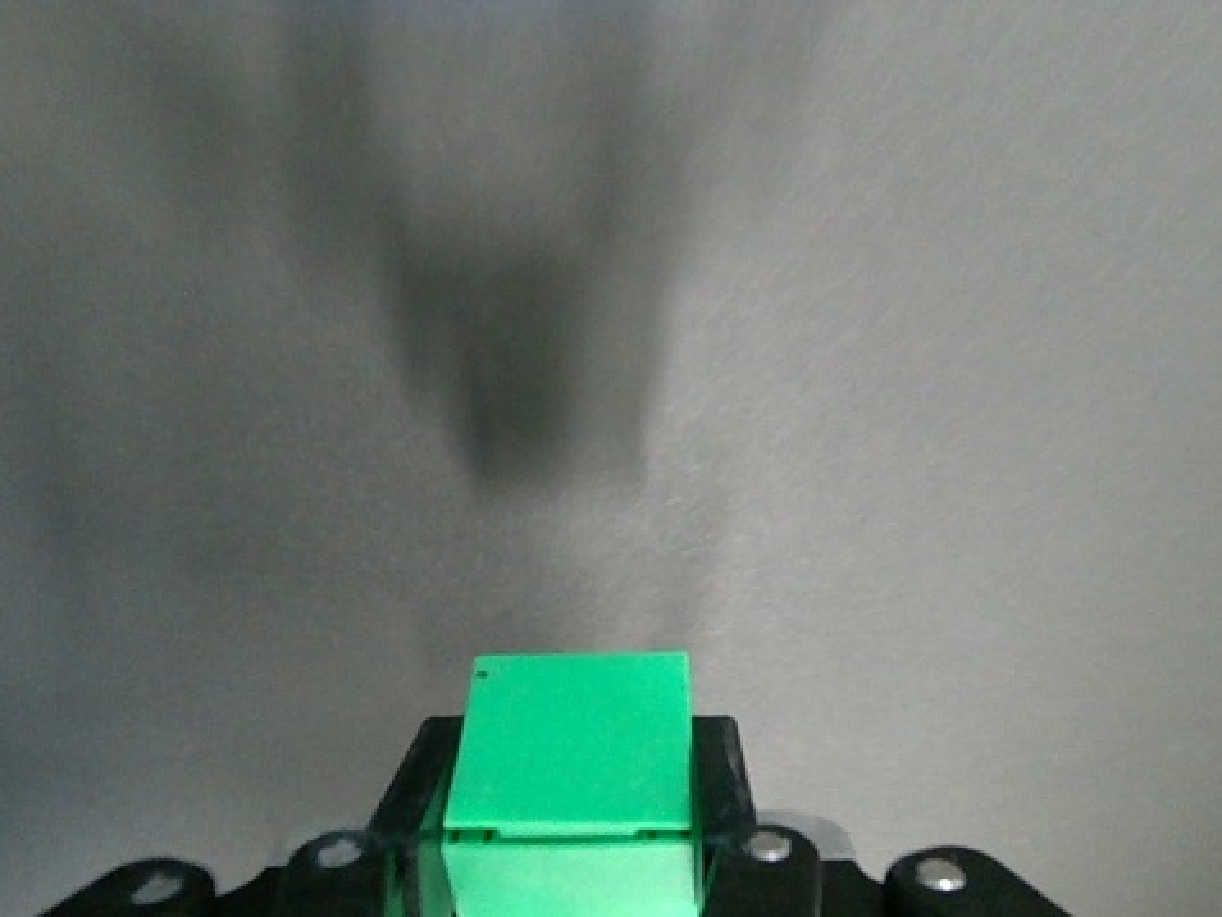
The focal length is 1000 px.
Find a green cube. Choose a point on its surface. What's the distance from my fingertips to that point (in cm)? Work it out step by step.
Where the fingertips would meet: at (581, 816), depth ≈ 16.4 cm
Green cube: at (570, 838), depth ≈ 13.1 cm
Ahead = object depth - fingertip depth = 13.1 - 16.4 = -3.3 cm
Right of the fingertips ≈ 0.1 cm
Down from the fingertips ≈ -1.0 cm
Distance = sqrt(ahead^2 + right^2 + down^2) = sqrt((-3.3)^2 + 0.1^2 + (-1.0)^2) = 3.4 cm
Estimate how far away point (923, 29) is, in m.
0.16
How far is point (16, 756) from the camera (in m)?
0.25
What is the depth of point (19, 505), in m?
0.21
